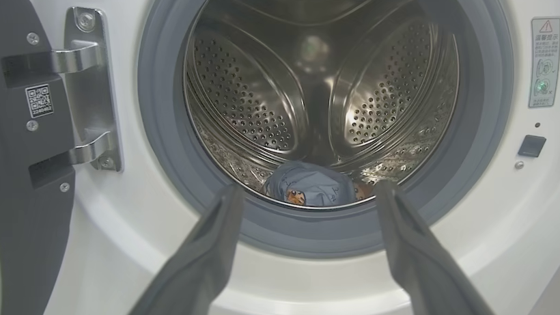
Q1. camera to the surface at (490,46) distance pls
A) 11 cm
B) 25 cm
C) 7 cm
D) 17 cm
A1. B)

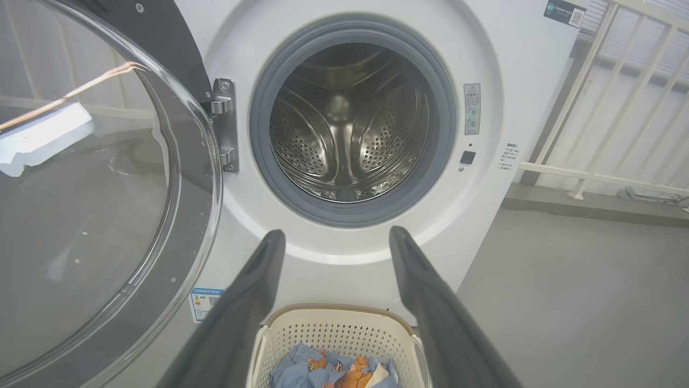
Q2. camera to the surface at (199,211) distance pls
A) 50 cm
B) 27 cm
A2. B)

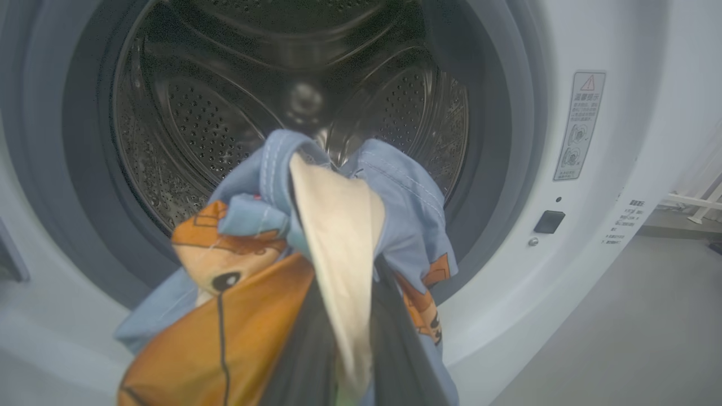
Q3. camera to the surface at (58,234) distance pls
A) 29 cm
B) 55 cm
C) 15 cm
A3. C)

